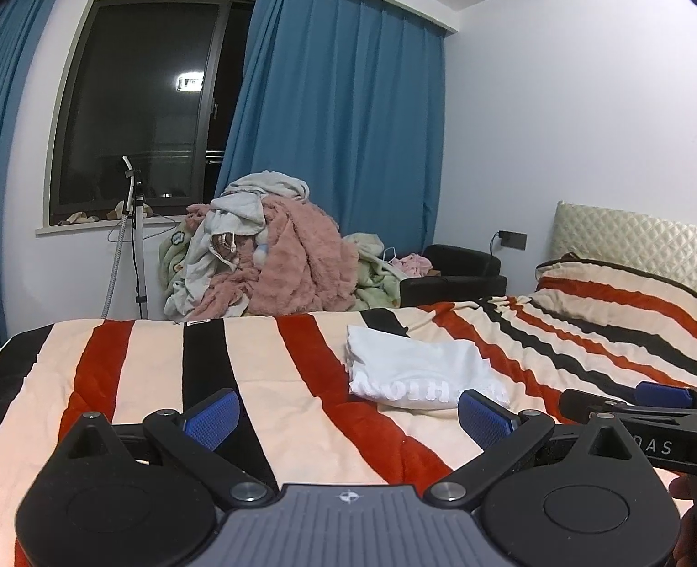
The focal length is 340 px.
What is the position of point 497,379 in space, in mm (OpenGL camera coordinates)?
(279, -176, -575)

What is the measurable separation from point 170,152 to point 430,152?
1652 mm

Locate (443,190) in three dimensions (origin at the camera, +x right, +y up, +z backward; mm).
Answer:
(640, 639, -2198)

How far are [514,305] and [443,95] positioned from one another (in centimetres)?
175.8

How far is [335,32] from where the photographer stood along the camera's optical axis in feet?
5.504

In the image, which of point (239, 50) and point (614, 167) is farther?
point (239, 50)

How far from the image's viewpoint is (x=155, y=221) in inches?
59.90

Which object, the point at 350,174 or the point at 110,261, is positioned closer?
the point at 110,261

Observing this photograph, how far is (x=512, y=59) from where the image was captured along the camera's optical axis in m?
1.536

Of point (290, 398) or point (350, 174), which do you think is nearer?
point (290, 398)

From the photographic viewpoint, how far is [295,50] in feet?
5.312

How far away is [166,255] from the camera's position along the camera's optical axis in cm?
142.3

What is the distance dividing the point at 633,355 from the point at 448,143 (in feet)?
6.006

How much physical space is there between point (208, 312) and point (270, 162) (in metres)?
0.912

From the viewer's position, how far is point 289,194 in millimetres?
1468

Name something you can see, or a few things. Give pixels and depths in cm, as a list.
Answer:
- folded white T-shirt (419, 366): 56.4 cm
- quilted headboard (634, 238): 103.0 cm
- tripod (136, 229): 125.5 cm
- pink blanket (273, 257): 126.1 cm
- striped bedspread (164, 371): 49.1 cm

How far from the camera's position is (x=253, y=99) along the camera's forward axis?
1.592 metres

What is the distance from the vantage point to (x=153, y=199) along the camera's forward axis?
1587mm
